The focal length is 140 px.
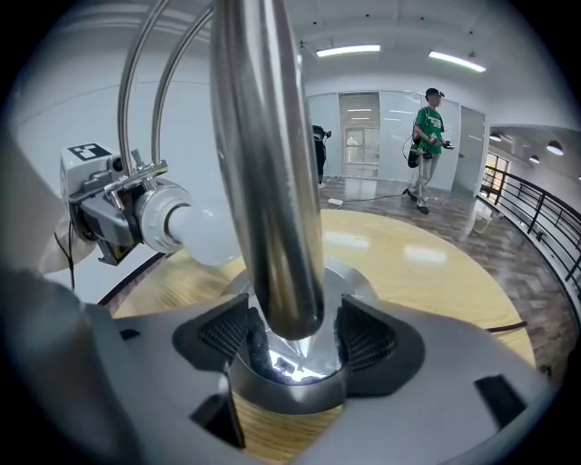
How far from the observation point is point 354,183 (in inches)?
123.33

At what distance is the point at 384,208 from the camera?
1850 millimetres

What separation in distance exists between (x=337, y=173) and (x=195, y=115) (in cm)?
379.5

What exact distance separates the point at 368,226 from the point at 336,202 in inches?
81.11

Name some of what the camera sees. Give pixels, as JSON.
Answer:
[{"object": "white bulb", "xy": [196, 239]}]

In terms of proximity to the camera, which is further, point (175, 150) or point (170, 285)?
point (175, 150)

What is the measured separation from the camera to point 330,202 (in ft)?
7.183

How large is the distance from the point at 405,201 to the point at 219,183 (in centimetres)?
324.8

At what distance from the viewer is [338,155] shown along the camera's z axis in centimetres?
367.2

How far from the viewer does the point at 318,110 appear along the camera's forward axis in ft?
10.538

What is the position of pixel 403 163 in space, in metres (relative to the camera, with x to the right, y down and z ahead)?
(2.943, -1.742, 2.798)

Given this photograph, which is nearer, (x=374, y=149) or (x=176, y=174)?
(x=176, y=174)

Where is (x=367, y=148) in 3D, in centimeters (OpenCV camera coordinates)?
(208.6, -222.8, 317.6)

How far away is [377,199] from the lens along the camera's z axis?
2.169 meters

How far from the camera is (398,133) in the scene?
2.525m

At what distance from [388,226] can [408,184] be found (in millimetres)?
3984

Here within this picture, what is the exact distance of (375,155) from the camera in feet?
10.327

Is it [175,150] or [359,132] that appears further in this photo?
[359,132]
